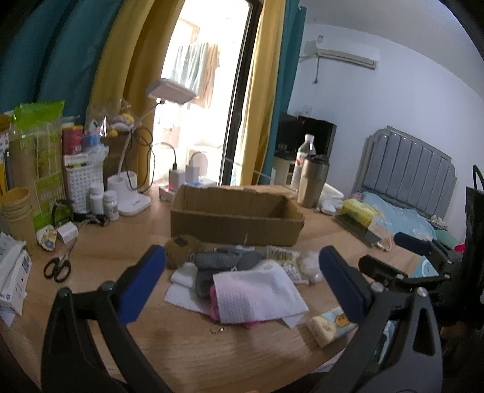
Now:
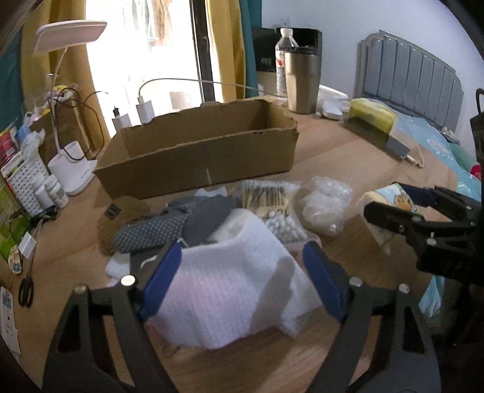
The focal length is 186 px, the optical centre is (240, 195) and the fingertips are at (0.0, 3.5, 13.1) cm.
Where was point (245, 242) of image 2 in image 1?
[274, 272]
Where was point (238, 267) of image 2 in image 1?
[269, 284]
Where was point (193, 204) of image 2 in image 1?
[240, 252]
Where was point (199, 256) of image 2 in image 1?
[250, 275]
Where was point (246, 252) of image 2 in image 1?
[274, 277]
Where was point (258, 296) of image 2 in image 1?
[277, 299]
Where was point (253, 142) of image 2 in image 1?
[276, 225]
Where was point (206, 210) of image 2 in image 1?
[249, 256]
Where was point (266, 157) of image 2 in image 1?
[282, 235]
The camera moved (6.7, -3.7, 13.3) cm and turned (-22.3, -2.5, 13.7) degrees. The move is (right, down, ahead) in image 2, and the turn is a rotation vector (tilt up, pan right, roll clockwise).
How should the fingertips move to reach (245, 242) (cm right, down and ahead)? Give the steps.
In image 1: (274, 272)
Lens distortion: too large to triangulate
Depth by eye: about 12.4 cm
Right of the camera = (x - centre x) * depth / focal length = (245 - 240) * 12.4 / 186 = 0.3 cm
Down from the camera = (y - centre y) * depth / focal length = (242 - 195) * 12.4 / 186 = 3.1 cm
Offset = (right, down, depth) - fingertips = (0.3, 3.1, 12.4) - (0.0, 3.5, 13.1) = (0.3, -0.4, -0.7) cm
Would the fingertips close on that exact spot? yes
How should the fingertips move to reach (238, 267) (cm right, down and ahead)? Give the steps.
In image 1: (269, 284)
Lens distortion: too large to triangulate
Depth by eye: about 12.0 cm
Right of the camera: about -0.1 cm
Down from the camera: about 4.9 cm
Offset = (right, down, depth) - fingertips = (-0.1, 4.9, 12.0) - (0.0, 3.5, 13.1) = (-0.1, 1.4, -1.1) cm
Would the fingertips close on that exact spot? maybe
